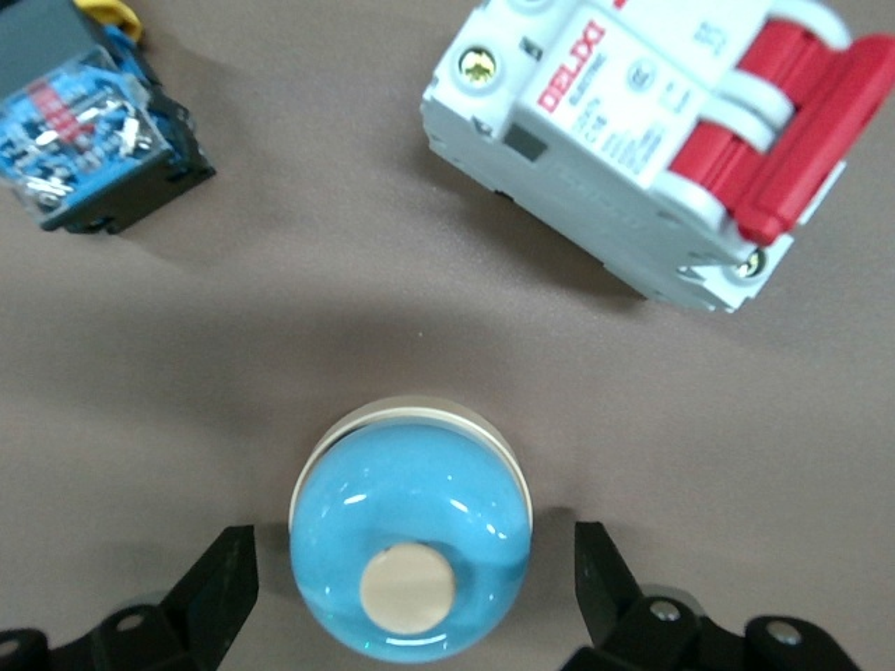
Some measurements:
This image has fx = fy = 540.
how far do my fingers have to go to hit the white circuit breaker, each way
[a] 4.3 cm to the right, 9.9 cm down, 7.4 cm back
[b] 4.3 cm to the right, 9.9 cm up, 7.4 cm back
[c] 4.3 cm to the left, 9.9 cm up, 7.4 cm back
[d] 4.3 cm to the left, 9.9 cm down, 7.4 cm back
[b] 4.3 cm to the right, 9.9 cm up, 7.4 cm back

